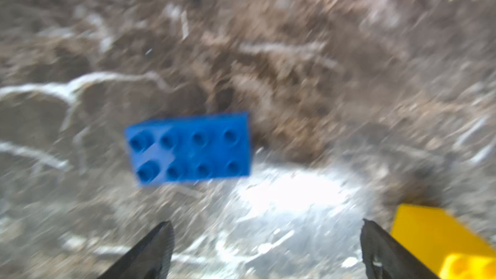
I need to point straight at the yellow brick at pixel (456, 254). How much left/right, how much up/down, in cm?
Aligning the claw with the yellow brick at pixel (456, 254) in the gripper's own frame takes 9.4 cm right and 0.8 cm down.
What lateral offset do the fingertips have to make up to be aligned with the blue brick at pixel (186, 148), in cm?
The lateral move that lines the hand up with the blue brick at pixel (186, 148) is 4.3 cm left.
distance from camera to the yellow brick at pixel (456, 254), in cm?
The depth of the yellow brick at pixel (456, 254) is 9.5 cm.
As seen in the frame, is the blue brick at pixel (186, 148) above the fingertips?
Yes.
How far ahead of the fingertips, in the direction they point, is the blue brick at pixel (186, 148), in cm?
The approach depth from the fingertips to the blue brick at pixel (186, 148) is about 2.3 cm.
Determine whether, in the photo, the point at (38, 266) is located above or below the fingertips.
The point at (38, 266) appears below the fingertips in the photo.
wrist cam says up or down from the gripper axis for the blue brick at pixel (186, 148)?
Seen from the hand camera, aiming at the blue brick at pixel (186, 148) calls for a shift up.
